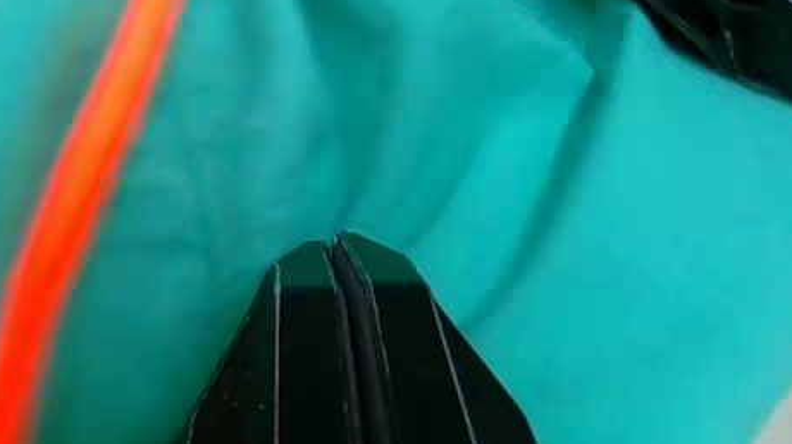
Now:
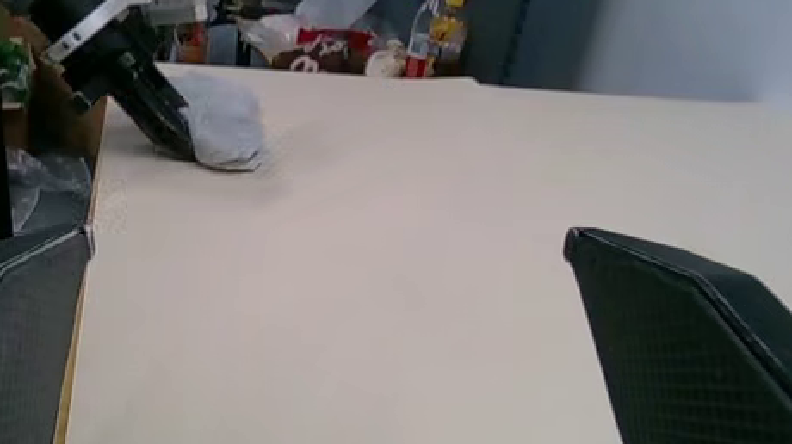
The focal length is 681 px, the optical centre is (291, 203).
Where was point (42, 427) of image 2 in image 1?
on the gripper
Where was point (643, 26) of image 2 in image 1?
out of view
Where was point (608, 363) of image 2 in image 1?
on the gripper
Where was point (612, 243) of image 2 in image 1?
on the gripper
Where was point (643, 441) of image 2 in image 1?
on the gripper
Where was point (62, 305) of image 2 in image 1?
on the gripper
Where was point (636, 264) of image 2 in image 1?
on the gripper
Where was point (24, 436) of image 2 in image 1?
on the gripper
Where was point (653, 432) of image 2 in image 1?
on the gripper
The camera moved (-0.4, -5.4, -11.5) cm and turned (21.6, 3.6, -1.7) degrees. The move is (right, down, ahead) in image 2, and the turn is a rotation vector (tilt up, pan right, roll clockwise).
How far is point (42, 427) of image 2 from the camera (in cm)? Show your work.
Match in image 1: it moves with the camera, so can't triangulate
Depth by eye: about 8.2 cm
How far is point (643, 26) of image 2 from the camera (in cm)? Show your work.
Match in image 1: out of view, so can't triangulate
Depth by eye: about 96.6 cm
